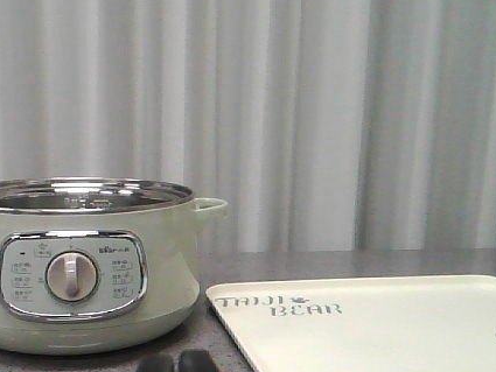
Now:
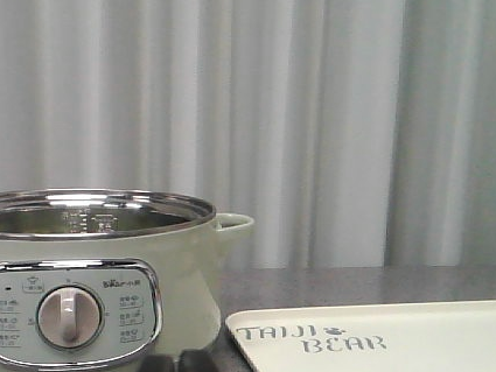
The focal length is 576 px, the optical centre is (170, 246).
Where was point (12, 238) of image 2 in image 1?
[24, 213]
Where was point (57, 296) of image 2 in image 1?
[62, 260]
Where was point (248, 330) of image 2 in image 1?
[225, 300]
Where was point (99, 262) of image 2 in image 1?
[96, 233]
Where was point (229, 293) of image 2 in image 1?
[213, 272]
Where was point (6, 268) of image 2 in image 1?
[20, 237]
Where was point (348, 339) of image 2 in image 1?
[310, 306]
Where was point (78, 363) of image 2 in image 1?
[79, 314]
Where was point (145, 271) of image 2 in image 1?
[133, 240]
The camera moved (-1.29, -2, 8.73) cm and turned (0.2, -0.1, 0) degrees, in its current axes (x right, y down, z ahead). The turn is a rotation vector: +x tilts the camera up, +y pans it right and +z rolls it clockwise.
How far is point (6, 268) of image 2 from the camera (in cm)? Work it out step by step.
Match in image 1: (20, 237)
Lens distortion: small
Without the rotation = (20, 237) rotated by (-0.2, 0.1, 0) degrees = (21, 239)
Shift in y = 239 - 268 = -29 px
Pixels from centre = 239 - 246 = -7 px
Depth = (focal length * move down - pixels from centre * move ahead) / shift = (576 * (-2) - (-7) * 8.73) / (-29) = (-1152 - (-61.11)) / (-29) = -1090.89 / (-29) = 37.6 cm
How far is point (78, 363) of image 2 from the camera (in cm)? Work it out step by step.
Match in image 1: (79, 314)
Lens distortion: small
Without the rotation = (79, 314) rotated by (-0.2, 0.1, 0) degrees = (80, 316)
Shift in y = 316 - 363 = -47 px
Pixels from centre = 316 - 246 = 70 px
Depth = (focal length * move down - pixels from centre * move ahead) / shift = (576 * (-2) - 70 * 8.73) / (-47) = (-1152 - 611.1) / (-47) = -1763.1 / (-47) = 37.5 cm
